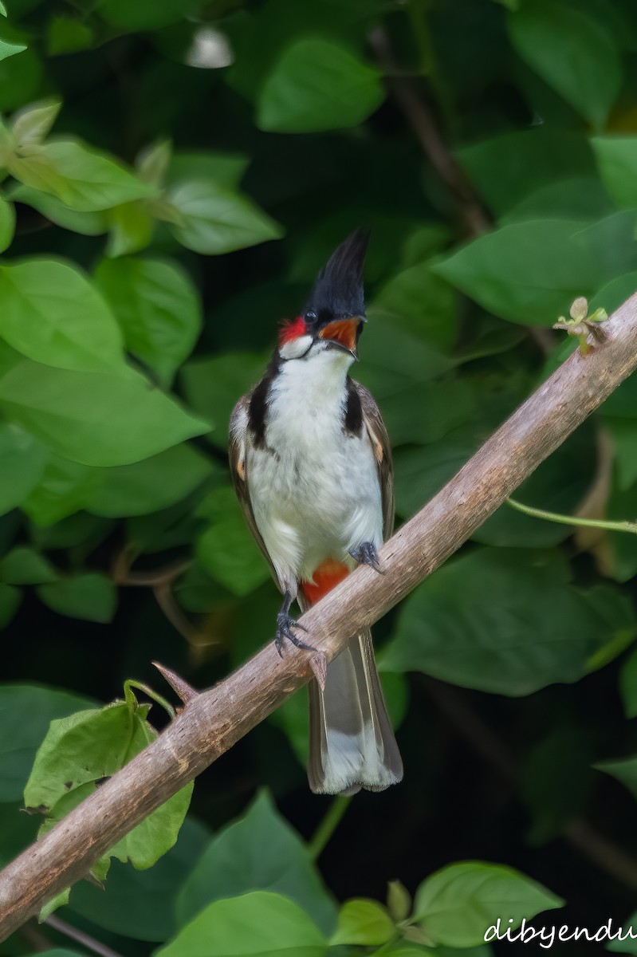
What's the depth of the green leaf near (x=92, y=762) in this frame, in meters? Use a full sentence.
=> Measured from the camera, the green leaf near (x=92, y=762) is 0.492 metres away.
Depth reading at the bird near (x=324, y=508), in meters? Use a full sentence.
=> The range from the camera to the bird near (x=324, y=508) is 0.638 metres.
i need the depth for pixel (x=280, y=472)
In meters, please. Use a full sentence.
=> From where the picture was taken, pixel (x=280, y=472) is about 0.633 metres away.
What's the range from the camera to pixel (x=487, y=101), in meters? Use a full sentence.
=> From where the picture was taken, pixel (x=487, y=101) is about 0.626 metres away.
Depth estimate for pixel (x=258, y=458), please. In meters, please. Use a full sentence.
=> The camera's distance to pixel (x=258, y=458) comes out to 0.636 metres.
